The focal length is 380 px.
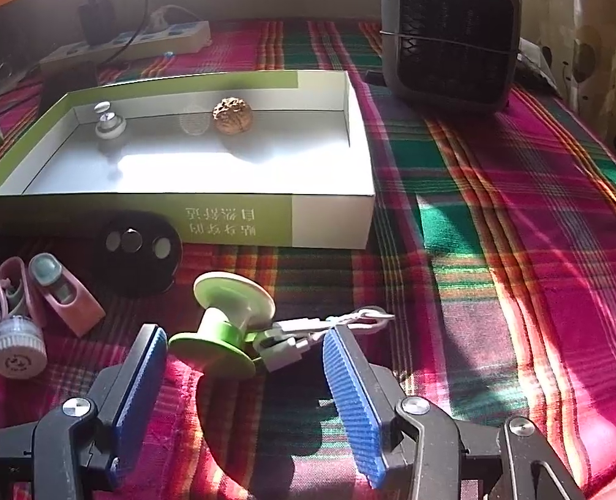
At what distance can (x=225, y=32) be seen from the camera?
457 millimetres

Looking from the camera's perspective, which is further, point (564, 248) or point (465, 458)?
point (564, 248)

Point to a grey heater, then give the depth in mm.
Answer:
(449,35), 242 mm

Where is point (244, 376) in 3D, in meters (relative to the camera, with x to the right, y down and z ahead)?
(-0.023, 0.047, 0.133)

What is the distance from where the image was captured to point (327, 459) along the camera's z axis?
0.120 m

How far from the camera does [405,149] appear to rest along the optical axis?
0.251 metres

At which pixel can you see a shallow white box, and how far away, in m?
(323, 220), 0.171 m

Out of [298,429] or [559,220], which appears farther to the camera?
[559,220]

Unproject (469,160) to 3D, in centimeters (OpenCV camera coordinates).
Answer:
(11.7, -6.1, 24.5)

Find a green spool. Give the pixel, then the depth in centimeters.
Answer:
[226, 327], 13.0 centimeters

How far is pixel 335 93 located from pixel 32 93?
0.395 meters

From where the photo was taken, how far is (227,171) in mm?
226

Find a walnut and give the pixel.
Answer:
(232, 115)

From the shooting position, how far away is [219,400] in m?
0.134

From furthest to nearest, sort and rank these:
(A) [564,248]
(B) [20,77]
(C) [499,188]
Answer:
(B) [20,77]
(C) [499,188]
(A) [564,248]

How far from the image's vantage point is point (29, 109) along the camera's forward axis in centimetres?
32.1

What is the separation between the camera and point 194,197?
0.528 ft

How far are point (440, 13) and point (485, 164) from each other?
0.388 ft

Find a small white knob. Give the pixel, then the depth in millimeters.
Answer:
[109,126], 247 millimeters

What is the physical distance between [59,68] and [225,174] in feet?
1.282

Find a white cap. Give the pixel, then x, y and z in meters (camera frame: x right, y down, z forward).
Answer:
(18, 349), at (-0.114, 0.042, 0.115)

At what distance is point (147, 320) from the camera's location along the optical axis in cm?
15.6

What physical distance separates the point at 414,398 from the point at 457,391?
2.66 inches
